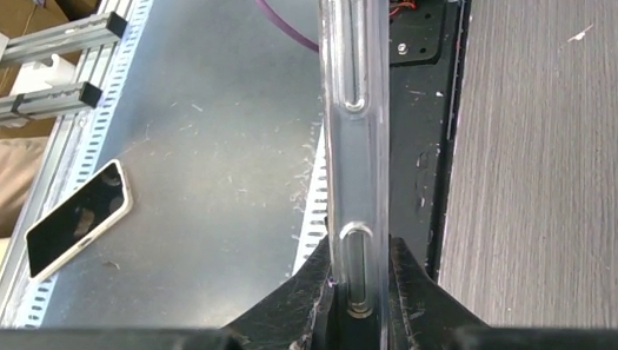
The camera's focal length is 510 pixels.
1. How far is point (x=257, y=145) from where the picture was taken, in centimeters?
56 centimeters
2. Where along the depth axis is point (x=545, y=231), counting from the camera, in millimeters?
367 millimeters
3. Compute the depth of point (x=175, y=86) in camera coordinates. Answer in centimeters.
67 centimeters
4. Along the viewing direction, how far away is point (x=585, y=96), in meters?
0.39 meters
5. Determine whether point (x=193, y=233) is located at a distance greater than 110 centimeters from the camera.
no
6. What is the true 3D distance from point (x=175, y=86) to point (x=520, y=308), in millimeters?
493 millimeters
